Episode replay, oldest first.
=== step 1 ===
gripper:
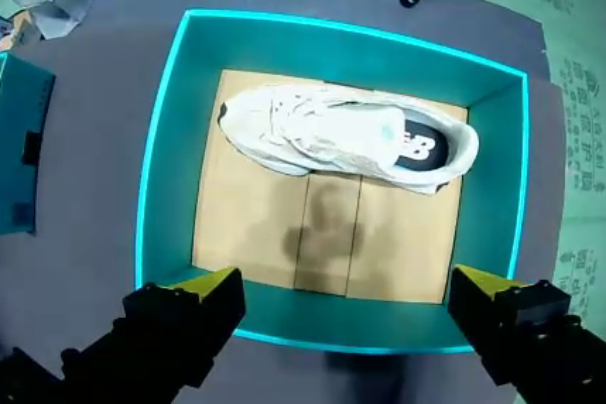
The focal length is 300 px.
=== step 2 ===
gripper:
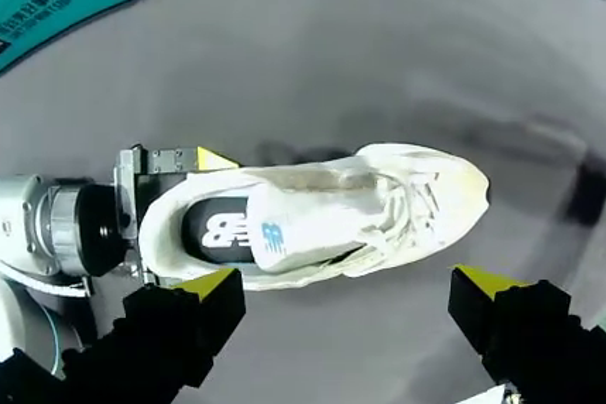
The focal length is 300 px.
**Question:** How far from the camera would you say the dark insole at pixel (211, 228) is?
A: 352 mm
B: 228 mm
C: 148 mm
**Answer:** B

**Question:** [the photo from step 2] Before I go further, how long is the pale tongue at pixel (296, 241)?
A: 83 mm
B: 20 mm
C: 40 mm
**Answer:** A

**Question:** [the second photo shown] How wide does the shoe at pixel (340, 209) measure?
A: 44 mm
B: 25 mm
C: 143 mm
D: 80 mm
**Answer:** D

